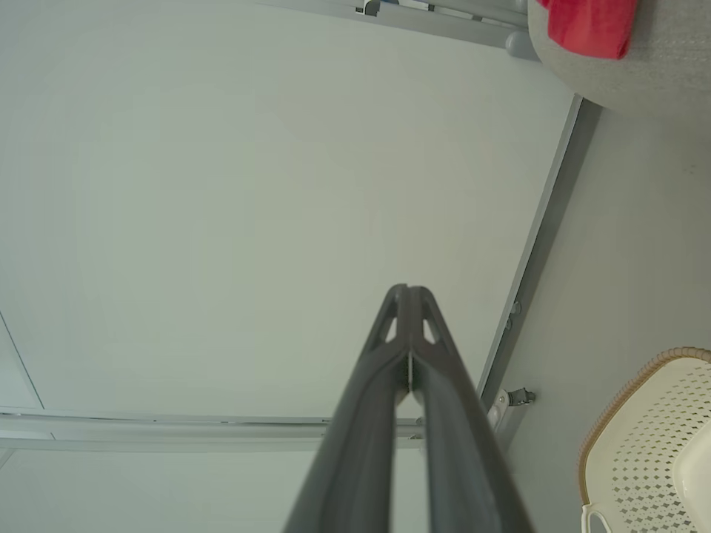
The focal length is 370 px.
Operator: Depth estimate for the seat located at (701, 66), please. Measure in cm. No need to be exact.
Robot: roughly 16 centimeters
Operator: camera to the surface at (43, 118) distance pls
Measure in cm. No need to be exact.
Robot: roughly 67 centimeters
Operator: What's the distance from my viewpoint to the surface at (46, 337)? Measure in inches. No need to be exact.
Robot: roughly 35 inches
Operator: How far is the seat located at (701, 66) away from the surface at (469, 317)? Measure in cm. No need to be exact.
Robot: roughly 76 centimeters
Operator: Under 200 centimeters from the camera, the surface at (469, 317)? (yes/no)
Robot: yes
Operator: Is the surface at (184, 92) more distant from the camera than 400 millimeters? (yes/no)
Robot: yes
